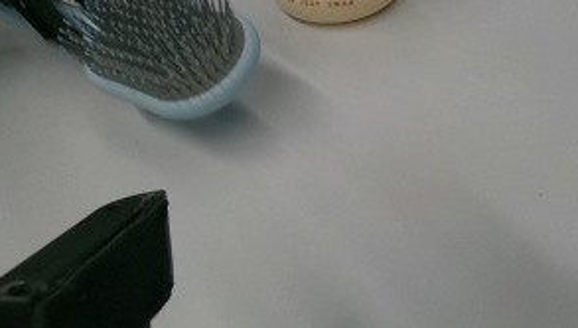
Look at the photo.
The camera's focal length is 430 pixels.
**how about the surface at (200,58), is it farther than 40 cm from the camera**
No

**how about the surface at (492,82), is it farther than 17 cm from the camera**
Yes

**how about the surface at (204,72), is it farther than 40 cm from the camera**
No

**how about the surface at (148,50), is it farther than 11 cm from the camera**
Yes

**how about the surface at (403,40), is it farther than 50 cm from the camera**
No

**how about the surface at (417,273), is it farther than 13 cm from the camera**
Yes

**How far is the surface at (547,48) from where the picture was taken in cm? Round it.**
26 cm

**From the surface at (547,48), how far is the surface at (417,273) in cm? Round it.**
18 cm

